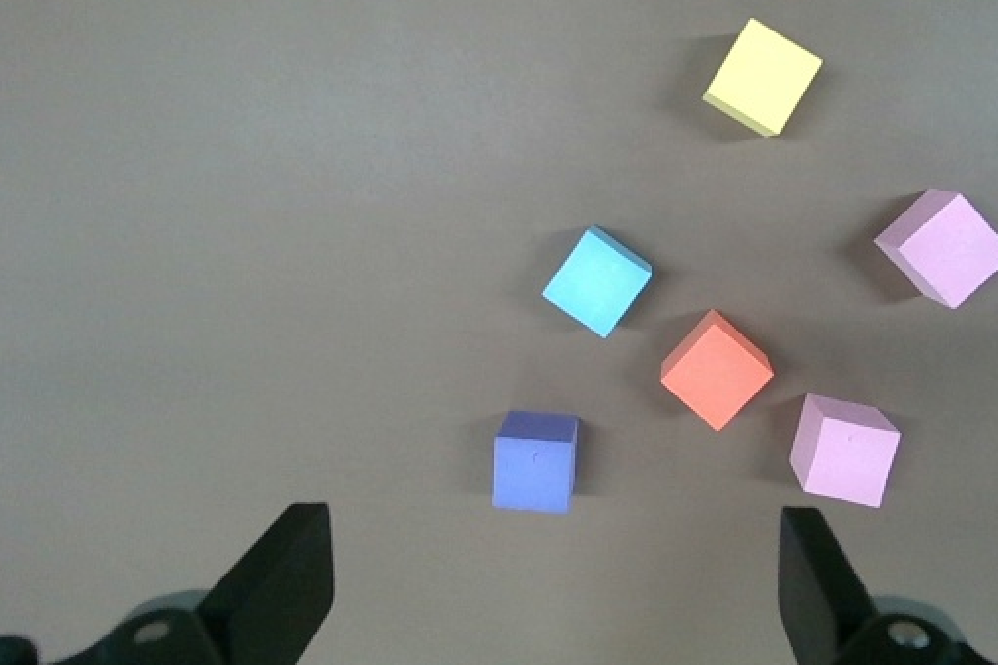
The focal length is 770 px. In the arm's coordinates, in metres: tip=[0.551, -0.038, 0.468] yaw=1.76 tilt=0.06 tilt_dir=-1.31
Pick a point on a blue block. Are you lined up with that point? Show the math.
Blue block: at (603, 274)
Going straight down, the gripper lands at: (621, 294)
Error right in the picture ≈ -0.013 m
Error up in the picture ≈ 0.016 m
Picture right, in the arm's axes = (cos(yaw), sin(yaw)) = (cos(1.76), sin(1.76)) = (-0.188, 0.982)
Picture up, in the arm's axes = (-sin(yaw), cos(yaw)) = (-0.982, -0.188)
Move = error right · picture right + error up · picture up = -0.013 · (-0.188, 0.982) + 0.016 · (-0.982, -0.188) = (-0.013, -0.016) m
New position = tip + move = (0.551, -0.038) + (-0.013, -0.016) = (0.538, -0.054) m
Distance to move = √((-0.013)² + (-0.016)²) = 0.021 m
Lined up (within 0.02 m)? 0.021 ≥ 0.02, so no
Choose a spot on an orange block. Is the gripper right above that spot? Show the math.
Orange block: at (717, 370)
Going straight down, the gripper lands at: (621, 294)
Error right in the picture ≈ 0.072 m
Error up in the picture ≈ -0.059 m
Picture right, in the arm's axes = (cos(yaw), sin(yaw)) = (cos(1.76), sin(1.76)) = (-0.188, 0.982)
Picture up, in the arm's axes = (-sin(yaw), cos(yaw)) = (-0.982, -0.188)
Move = error right · picture right + error up · picture up = 0.072 · (-0.188, 0.982) + (-0.059) · (-0.982, -0.188) = (0.044, 0.082) m
New position = tip + move = (0.551, -0.038) + (0.044, 0.082) = (0.595, 0.044) m
Distance to move = √(0.044² + 0.082²) = 0.093 m
Lined up (within 0.02 m)? 0.093 ≥ 0.02, so no
